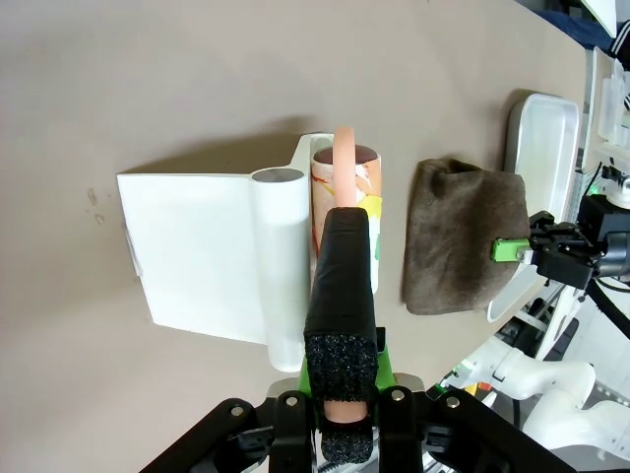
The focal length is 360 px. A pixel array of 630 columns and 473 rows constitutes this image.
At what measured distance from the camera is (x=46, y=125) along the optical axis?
0.14 m

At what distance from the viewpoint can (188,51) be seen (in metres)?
0.18

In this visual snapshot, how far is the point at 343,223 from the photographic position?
15.1 cm

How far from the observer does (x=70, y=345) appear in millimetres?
192

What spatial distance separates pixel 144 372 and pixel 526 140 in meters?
0.55

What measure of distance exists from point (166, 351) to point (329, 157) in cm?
17.8

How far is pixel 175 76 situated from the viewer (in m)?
0.18

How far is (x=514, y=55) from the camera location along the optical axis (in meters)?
0.37

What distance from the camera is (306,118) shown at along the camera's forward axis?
23.9 centimetres

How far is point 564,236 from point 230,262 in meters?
0.34

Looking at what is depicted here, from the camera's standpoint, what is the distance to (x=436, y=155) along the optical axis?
33.6cm

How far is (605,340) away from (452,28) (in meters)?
3.82

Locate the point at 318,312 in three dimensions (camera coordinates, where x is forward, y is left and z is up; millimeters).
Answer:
(102, -1, -20)

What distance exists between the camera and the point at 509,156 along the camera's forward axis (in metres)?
0.41

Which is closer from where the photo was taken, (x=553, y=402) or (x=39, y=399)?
(x=39, y=399)

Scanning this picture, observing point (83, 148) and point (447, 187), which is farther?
point (447, 187)

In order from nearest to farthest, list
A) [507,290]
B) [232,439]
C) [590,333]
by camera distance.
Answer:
[232,439] → [507,290] → [590,333]

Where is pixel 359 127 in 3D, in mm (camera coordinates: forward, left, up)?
(269, -35, 89)

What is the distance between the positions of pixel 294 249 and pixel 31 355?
194 mm

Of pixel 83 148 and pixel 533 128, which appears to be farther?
pixel 533 128

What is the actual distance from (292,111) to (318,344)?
0.589 ft

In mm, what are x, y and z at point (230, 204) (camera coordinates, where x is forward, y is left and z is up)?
(169, 41, 18)

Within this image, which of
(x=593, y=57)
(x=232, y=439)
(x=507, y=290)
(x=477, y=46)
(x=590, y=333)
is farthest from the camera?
(x=590, y=333)
